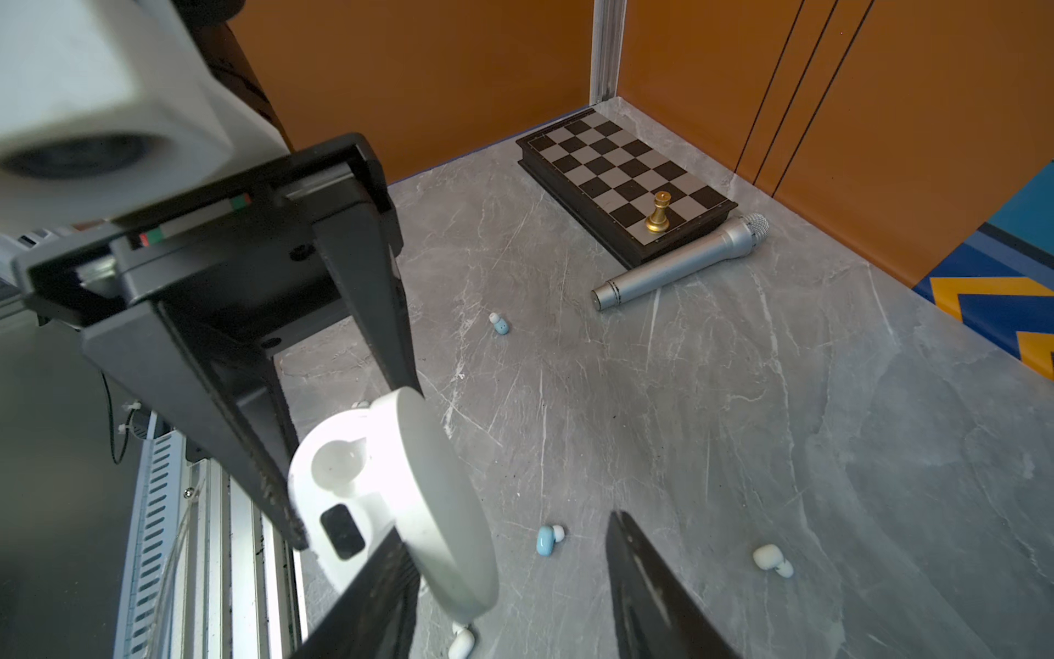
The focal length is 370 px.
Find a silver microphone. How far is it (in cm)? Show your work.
Position in the image: (741, 234)
Opposite edges: (591, 294), (768, 225)
Apparent size = sqrt((768 - 591)**2 + (294 - 225)**2) = 190 px
Real size ~ 23.3 cm
Distance = focal length * real size / apparent size = 370 * 23.3 / 190 = 45.4 cm
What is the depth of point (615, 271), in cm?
49.0
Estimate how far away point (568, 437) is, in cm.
37.3
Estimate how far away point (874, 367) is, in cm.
38.1
